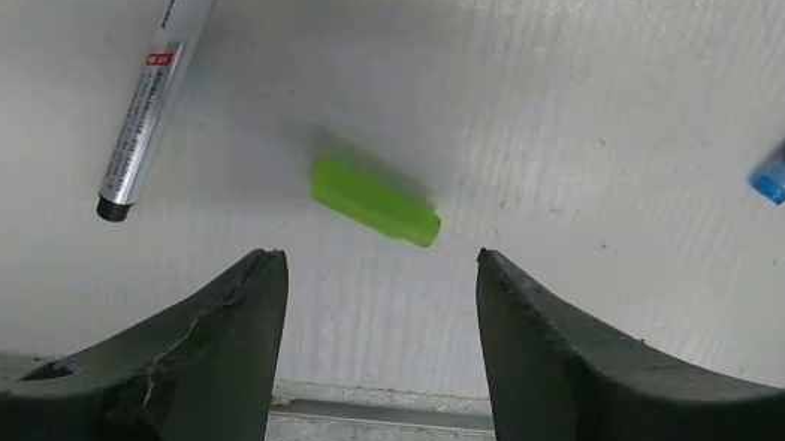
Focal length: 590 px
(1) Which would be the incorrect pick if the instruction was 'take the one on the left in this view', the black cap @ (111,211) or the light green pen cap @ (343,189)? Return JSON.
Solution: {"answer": "the light green pen cap"}
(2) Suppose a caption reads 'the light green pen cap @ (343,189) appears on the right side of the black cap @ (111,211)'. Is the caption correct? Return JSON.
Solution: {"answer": "yes"}
